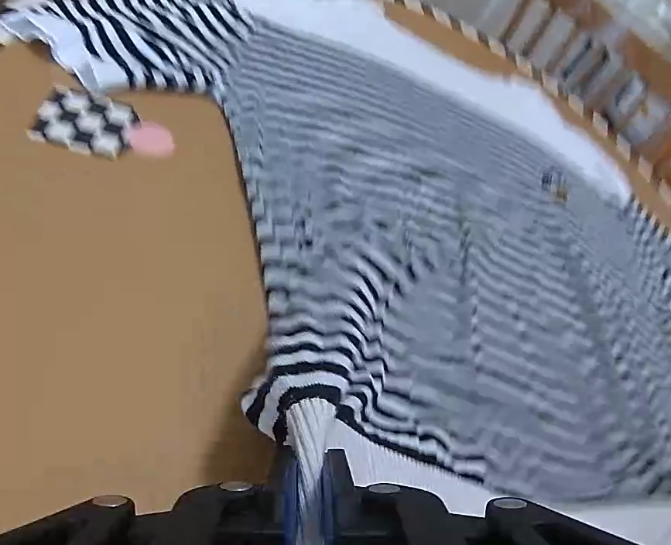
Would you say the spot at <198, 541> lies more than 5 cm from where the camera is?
Yes.

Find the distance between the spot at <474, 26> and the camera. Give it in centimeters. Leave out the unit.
132.9

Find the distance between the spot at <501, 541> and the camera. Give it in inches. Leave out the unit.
3.3

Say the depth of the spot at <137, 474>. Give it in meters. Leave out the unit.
0.188

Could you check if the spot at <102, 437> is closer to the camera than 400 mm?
Yes.

